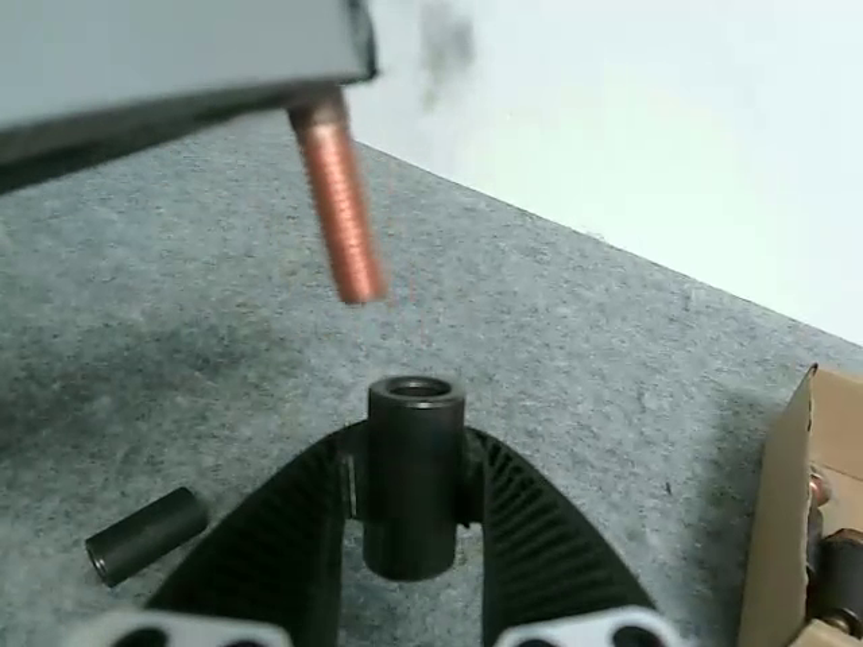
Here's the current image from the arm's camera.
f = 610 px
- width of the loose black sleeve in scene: 1.7 centimeters
